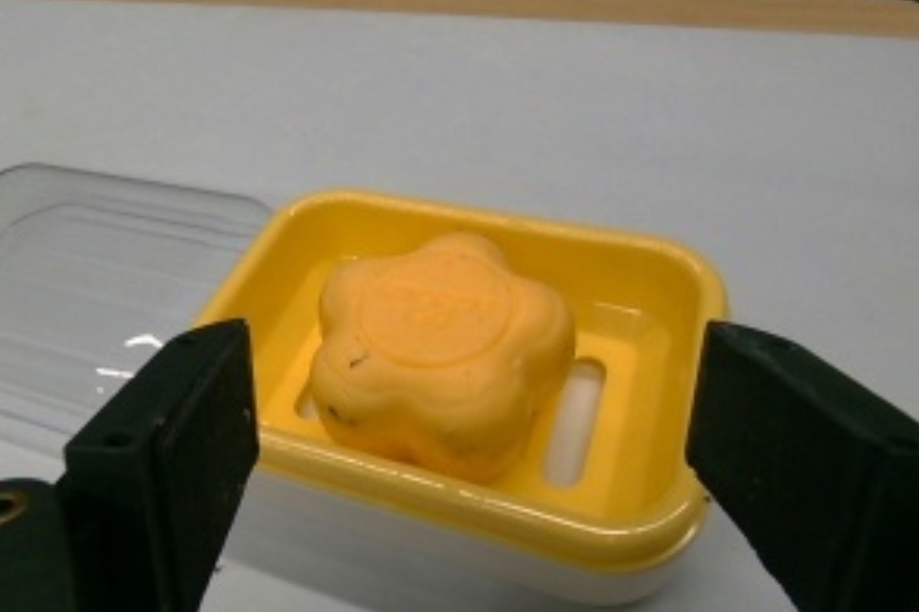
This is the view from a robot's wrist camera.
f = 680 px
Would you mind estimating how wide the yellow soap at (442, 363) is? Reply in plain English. The true width of the yellow soap at (442, 363) is 60 mm.
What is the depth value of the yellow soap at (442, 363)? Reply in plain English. The depth of the yellow soap at (442, 363) is 149 mm.
